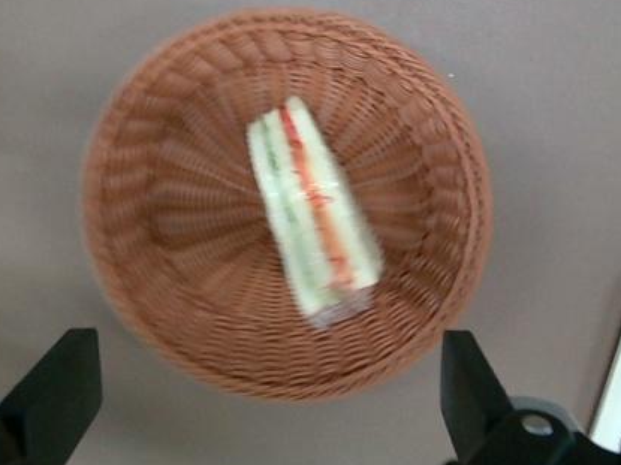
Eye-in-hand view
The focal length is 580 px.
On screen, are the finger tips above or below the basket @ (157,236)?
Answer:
Below
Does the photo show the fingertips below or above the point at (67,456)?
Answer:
Above
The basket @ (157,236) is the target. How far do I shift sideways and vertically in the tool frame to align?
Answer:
11.5 cm left, 6.5 cm down
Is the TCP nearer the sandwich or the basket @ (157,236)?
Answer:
The sandwich
